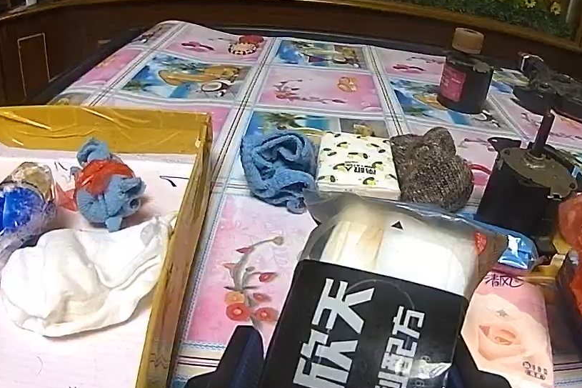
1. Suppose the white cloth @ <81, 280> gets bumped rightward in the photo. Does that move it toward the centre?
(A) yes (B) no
A
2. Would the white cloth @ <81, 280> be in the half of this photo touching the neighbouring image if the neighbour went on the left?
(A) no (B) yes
B
